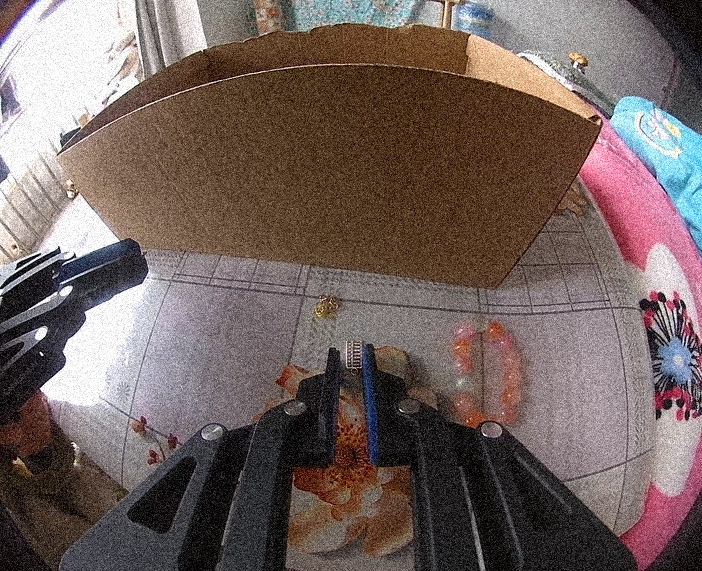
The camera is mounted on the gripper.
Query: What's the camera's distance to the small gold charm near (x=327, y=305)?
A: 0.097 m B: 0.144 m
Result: B
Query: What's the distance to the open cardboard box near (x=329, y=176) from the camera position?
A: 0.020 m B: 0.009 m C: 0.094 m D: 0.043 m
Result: C
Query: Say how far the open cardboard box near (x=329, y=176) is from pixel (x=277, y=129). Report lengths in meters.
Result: 0.027 m
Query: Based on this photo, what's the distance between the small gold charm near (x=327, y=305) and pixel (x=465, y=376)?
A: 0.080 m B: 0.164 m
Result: A
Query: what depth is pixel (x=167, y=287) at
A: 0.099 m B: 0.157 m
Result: B
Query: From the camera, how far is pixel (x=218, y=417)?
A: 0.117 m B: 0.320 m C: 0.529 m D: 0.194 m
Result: A
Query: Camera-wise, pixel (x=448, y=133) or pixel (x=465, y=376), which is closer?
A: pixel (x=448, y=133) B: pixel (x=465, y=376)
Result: A
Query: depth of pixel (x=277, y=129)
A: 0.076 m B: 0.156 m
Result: A
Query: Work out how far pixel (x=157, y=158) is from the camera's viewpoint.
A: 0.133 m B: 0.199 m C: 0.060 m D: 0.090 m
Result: D
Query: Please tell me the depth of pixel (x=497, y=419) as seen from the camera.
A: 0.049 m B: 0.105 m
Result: B
